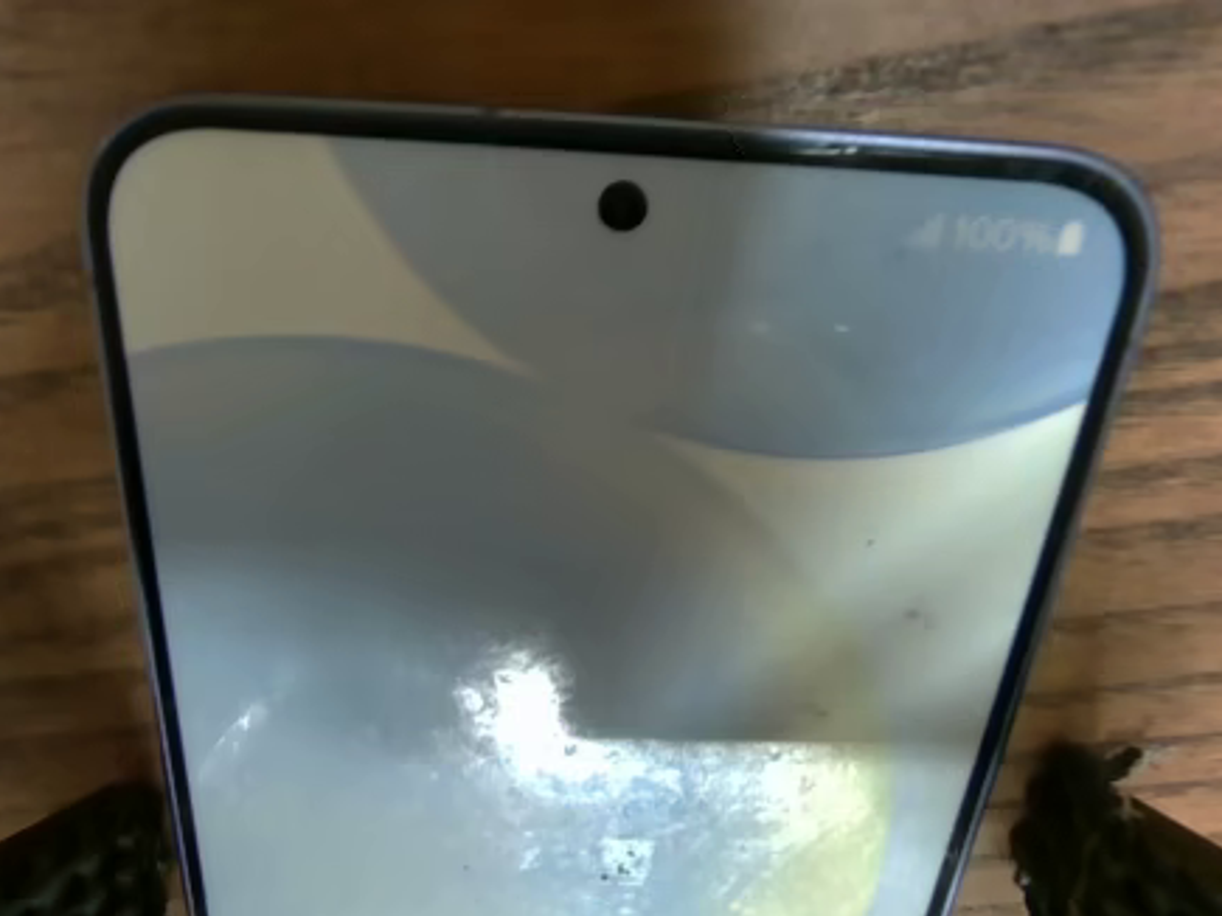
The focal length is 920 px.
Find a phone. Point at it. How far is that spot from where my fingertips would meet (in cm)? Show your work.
Where the fingertips would meet: pixel (558, 830), depth ≈ 9.5 cm
Phone: pixel (611, 403), depth ≈ 7.6 cm
Ahead = object depth − fingertip depth = 7.6 − 9.5 = -1.9 cm
Right of the fingertips ≈ 0.5 cm
Down from the fingertips ≈ -4.2 cm
Distance = √(ahead² + right² + down²) = √((-1.9)² + 0.5² + (-4.2)²) = 4.6 cm
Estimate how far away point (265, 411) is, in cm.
7.6
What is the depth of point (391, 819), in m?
0.09
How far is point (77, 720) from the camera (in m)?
0.09
